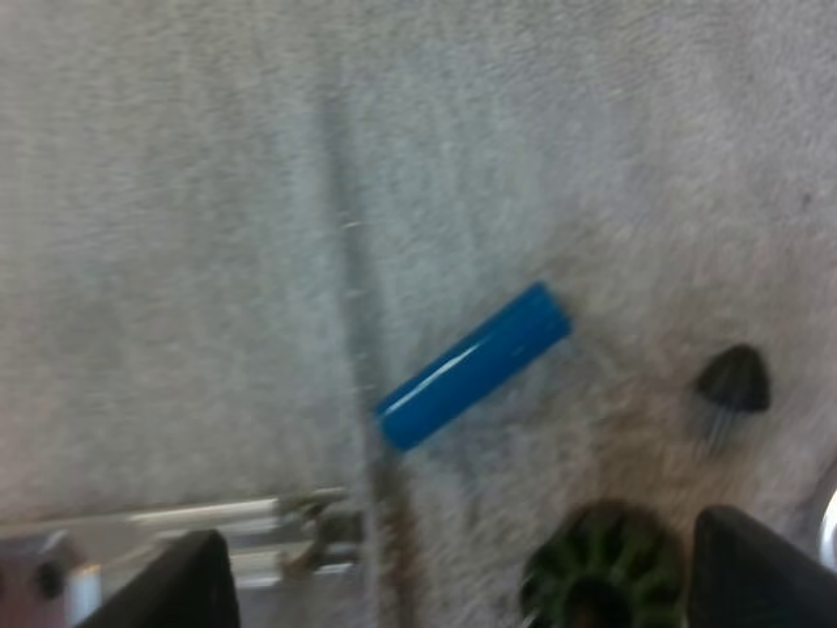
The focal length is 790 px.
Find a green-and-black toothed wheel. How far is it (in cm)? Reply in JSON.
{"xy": [611, 568], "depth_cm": 19.4}
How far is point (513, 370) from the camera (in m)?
0.238
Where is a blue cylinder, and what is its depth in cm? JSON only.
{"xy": [498, 349], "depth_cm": 23.5}
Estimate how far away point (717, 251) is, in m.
0.230
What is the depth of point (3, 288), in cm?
31.3
